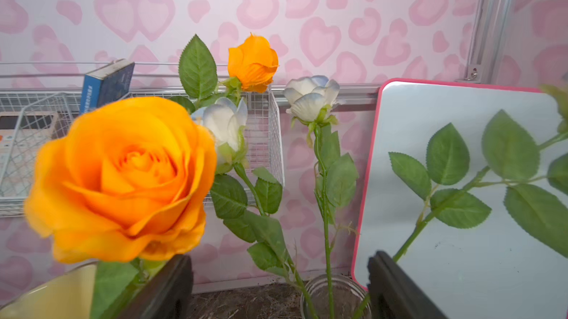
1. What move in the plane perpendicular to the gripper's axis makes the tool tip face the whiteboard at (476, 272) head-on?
11.9 inches right, 10.2 inches down
